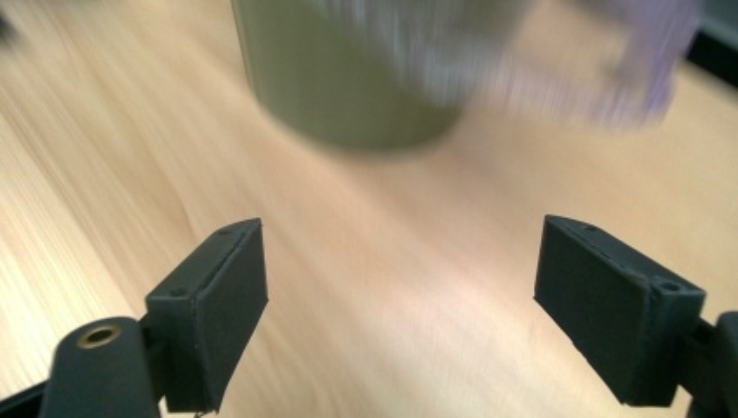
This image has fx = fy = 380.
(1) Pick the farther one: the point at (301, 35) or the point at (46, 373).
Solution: the point at (301, 35)
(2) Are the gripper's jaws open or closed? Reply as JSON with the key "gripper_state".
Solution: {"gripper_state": "open"}
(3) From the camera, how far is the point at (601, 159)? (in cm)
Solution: 28.6 centimeters
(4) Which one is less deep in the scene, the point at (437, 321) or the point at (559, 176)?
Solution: the point at (437, 321)
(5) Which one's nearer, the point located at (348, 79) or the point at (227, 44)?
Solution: the point located at (348, 79)
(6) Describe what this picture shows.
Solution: Two dark gripper fingers reach over a light wood-grain surface, with a blurry olive-green rounded object and something pale purple hanging over it near the top.
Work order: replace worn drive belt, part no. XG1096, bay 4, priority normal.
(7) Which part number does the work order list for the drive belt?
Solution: The work order lists part number XG1096.
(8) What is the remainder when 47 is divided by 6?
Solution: The remainder is 5.
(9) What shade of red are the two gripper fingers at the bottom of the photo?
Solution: They're black, not red.
